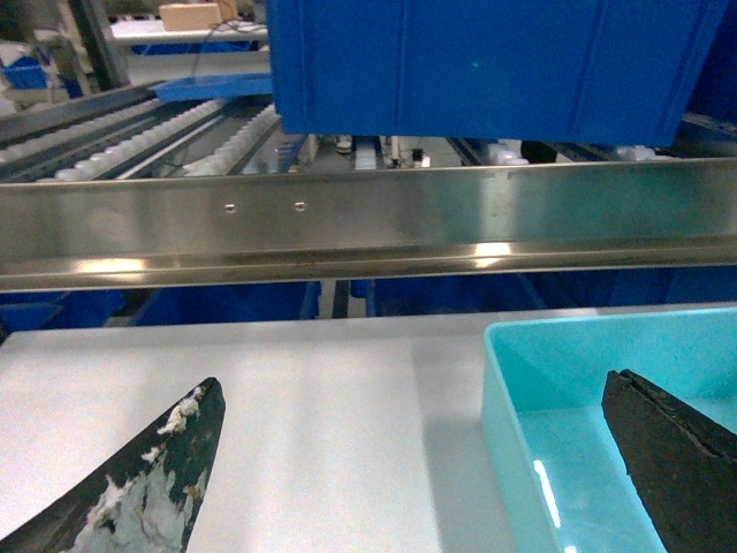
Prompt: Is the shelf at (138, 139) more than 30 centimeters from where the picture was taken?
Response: yes

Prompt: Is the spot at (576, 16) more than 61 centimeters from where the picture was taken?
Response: no

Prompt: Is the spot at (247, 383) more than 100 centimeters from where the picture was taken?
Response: no

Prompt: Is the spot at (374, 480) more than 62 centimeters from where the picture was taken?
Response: no

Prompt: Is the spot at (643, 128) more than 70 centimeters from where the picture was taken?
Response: no

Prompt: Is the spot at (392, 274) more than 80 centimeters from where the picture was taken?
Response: no

